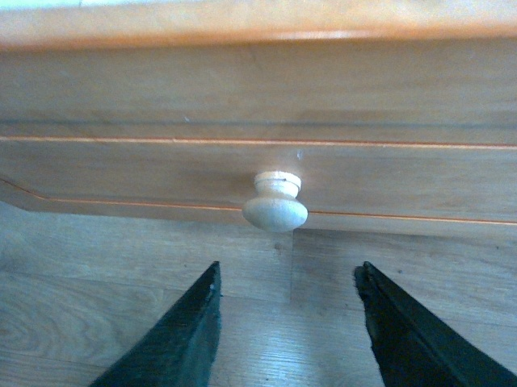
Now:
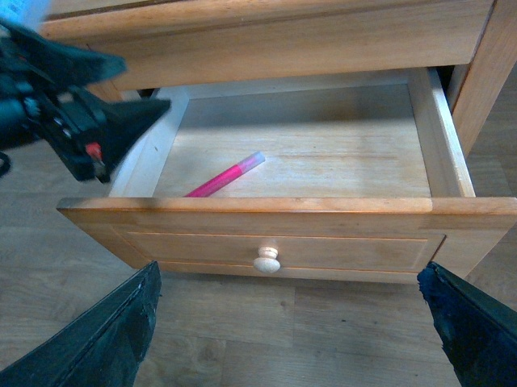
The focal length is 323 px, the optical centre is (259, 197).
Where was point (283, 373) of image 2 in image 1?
[278, 336]
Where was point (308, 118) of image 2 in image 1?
out of view
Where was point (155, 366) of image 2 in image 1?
[110, 326]
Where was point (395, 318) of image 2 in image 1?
[425, 265]
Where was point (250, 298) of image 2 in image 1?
[234, 239]
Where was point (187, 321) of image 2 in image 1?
[151, 268]
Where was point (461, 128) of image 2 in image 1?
out of view
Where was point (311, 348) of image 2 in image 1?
[314, 304]
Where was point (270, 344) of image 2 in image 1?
[260, 299]
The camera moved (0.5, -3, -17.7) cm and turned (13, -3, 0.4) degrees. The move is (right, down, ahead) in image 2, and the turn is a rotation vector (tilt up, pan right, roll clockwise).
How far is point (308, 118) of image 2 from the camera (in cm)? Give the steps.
Match in image 1: out of view, so can't triangulate
Depth ≈ 44.7 cm
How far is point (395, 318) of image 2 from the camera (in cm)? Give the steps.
Match in image 1: (425, 265)
Lens distortion: small
With the camera's turn undone = (425, 265) rotated by (-13, 3, -0.4) degrees = (462, 349)
Disparity in x = 462 − 395 = 67 px
Pixels from centre = 462 − 259 = 203 px
Depth = (focal length × move right − pixels from centre × move ahead) ÷ disparity = (323 × 0.5 − 203 × (-17.7)) ÷ 67 = (161.5 − (-3593.1)) ÷ 67 = 3754.6 ÷ 67 = 56.0 cm
